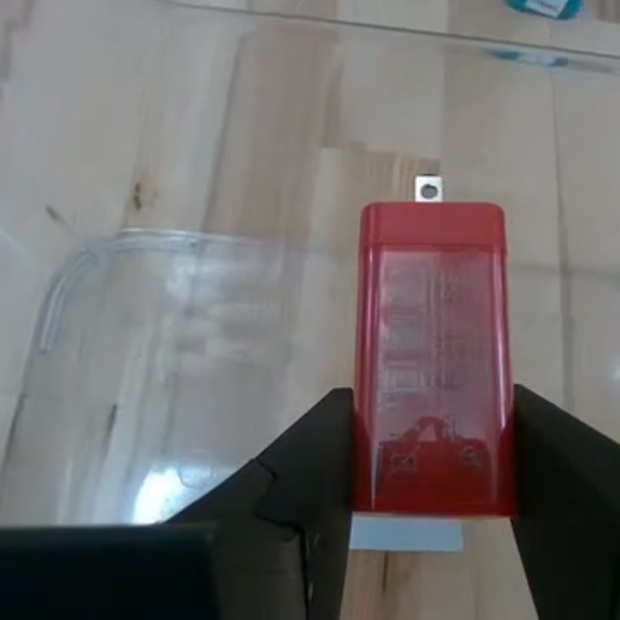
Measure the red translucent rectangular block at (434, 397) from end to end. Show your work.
True size ~ 5.7 cm
Edge pixels: (434, 204), (434, 514)
Size in the image = 514 - 204 = 310 px
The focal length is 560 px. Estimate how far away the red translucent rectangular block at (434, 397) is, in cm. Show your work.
Depth = focal length * true size / size in the image = 560 * 5.7 / 310 = 10.3 cm
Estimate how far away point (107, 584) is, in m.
0.04
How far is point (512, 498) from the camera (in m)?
0.09
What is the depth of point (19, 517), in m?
0.15
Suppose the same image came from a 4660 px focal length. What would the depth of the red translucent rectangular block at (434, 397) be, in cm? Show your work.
Depth = focal length * true size / size in the image = 4660 * 5.7 / 310 = 85.7 cm
